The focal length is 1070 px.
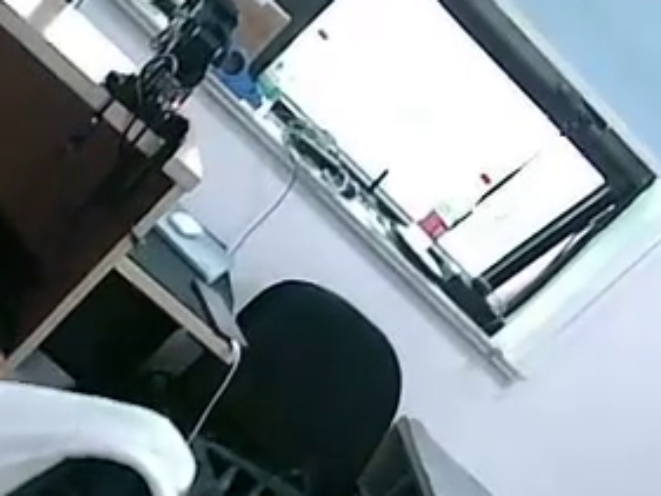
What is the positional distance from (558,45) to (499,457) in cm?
107.4

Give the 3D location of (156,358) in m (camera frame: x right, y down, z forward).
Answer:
(-0.352, 0.225, 2.141)

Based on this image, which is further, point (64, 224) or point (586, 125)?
point (586, 125)

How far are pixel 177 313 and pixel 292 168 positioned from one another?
0.830 m

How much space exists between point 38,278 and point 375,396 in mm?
909

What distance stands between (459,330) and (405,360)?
0.159m

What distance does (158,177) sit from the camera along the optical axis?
5.360 ft

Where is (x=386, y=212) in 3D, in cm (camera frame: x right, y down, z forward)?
(14.7, -9.2, 286.0)

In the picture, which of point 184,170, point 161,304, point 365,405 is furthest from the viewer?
point 365,405

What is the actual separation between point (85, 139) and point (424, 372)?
1.351 m

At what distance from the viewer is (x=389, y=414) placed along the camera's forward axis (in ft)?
7.743

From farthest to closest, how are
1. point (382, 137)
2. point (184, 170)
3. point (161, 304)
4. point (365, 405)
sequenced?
point (382, 137)
point (365, 405)
point (161, 304)
point (184, 170)

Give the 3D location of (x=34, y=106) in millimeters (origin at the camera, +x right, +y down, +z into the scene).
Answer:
(-493, -237, 1748)

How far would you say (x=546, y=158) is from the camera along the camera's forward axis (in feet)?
9.467

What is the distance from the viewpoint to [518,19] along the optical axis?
267.9cm

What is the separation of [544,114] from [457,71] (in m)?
0.242

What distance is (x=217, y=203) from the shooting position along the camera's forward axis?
2.648 metres

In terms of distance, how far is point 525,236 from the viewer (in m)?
2.929

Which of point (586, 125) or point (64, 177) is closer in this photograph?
point (64, 177)

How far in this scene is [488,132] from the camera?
9.395 feet

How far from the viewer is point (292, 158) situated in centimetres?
266.0

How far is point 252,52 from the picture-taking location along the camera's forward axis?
2606mm

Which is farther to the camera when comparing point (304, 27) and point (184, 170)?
point (304, 27)
